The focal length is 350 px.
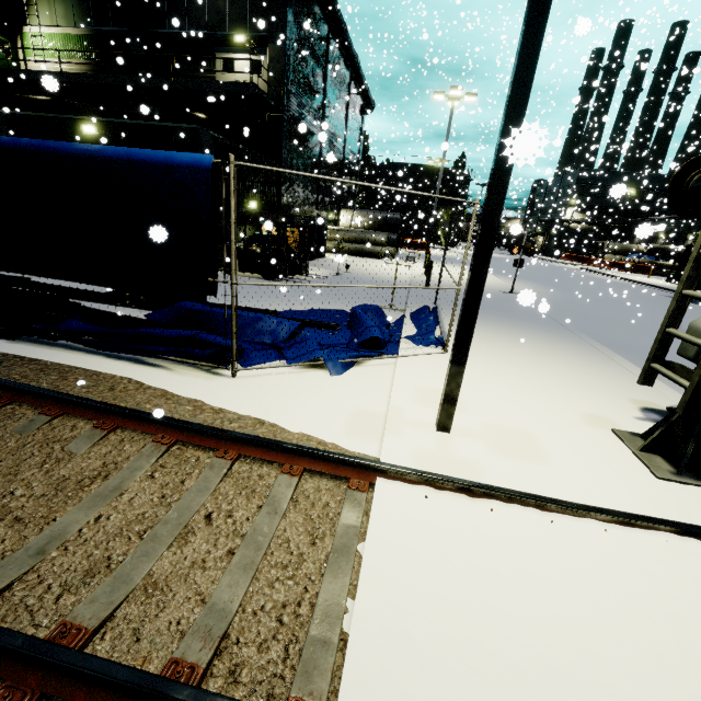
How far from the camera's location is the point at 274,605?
2439 millimetres

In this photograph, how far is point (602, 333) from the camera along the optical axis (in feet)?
39.6

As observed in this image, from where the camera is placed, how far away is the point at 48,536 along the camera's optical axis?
8.81 feet

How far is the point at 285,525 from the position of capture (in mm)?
3070

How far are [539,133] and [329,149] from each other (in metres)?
31.4

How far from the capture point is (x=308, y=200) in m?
25.7

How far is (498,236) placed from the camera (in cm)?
7994

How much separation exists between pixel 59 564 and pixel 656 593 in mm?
4455

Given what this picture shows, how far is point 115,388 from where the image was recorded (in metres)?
4.87

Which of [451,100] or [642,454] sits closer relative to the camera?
[642,454]

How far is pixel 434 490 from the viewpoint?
3.50 metres

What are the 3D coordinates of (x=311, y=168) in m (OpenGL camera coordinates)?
(-2.80, 13.15, -25.27)

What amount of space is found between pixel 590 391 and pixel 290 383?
5371 mm

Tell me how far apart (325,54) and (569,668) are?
104 feet

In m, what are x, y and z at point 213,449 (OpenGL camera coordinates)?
(-1.51, -1.09, -3.85)

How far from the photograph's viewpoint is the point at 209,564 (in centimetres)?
265

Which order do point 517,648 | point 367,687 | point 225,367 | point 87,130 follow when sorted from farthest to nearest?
point 87,130 → point 225,367 → point 517,648 → point 367,687

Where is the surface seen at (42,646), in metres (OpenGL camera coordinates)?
(-1.63, -1.56, -1.85)

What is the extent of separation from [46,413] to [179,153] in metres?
3.57

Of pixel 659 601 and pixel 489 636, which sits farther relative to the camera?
pixel 659 601

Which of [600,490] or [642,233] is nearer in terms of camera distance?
[642,233]

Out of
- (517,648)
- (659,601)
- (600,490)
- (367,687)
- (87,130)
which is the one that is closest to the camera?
(367,687)

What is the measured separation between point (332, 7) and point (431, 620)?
88.7ft
